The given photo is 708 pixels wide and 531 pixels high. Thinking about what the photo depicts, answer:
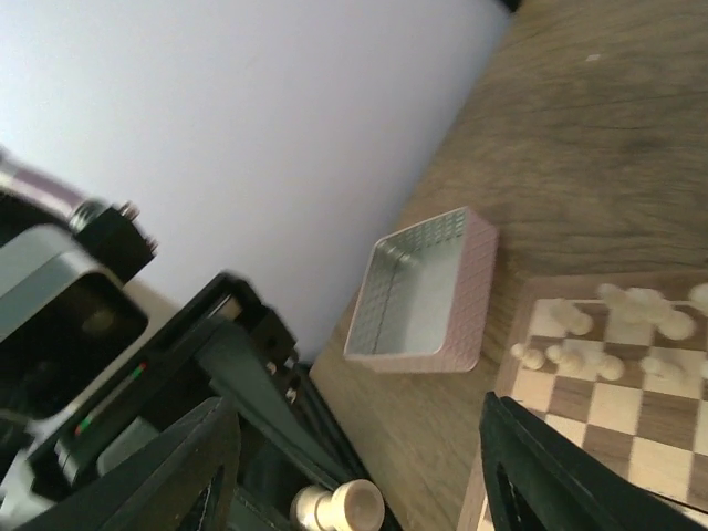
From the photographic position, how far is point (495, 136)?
1.894 feet

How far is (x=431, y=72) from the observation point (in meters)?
0.730

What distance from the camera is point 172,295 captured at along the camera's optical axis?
2.150 ft

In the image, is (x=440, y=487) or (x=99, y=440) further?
(x=440, y=487)

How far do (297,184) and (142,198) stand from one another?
0.746 ft

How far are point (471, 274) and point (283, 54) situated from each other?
0.437 meters

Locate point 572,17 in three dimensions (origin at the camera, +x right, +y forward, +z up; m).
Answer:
(0.287, 0.556, 0.323)

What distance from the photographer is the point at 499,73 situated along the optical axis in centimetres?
64.0

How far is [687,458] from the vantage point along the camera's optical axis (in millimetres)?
242

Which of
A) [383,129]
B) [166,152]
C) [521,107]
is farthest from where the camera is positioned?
[383,129]

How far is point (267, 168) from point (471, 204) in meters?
0.314

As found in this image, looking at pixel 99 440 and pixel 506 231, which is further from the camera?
pixel 506 231

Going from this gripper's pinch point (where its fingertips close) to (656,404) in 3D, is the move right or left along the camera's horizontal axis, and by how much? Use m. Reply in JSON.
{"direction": "right", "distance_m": 0.188}

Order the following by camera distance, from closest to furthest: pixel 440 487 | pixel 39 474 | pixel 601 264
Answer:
pixel 39 474, pixel 601 264, pixel 440 487

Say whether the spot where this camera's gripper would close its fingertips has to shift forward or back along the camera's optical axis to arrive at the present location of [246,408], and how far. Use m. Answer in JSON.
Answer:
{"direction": "forward", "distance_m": 0.047}

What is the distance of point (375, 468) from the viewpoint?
1.575 feet

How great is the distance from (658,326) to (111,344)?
315 millimetres

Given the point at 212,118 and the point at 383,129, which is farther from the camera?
the point at 383,129

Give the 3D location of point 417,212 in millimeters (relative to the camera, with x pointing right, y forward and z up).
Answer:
(99, 649, 79)

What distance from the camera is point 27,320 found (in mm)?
103

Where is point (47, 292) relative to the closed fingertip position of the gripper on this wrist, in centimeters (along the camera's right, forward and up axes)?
(-7.7, 1.0, 2.8)

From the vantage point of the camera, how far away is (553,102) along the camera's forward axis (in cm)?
51.1

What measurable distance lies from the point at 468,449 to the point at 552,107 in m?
0.396

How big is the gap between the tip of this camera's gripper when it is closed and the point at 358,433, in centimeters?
47.0

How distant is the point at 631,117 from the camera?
0.410 meters

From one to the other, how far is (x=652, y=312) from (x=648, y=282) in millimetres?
62

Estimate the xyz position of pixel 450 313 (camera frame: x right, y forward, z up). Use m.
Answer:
(0.096, 0.419, -0.047)
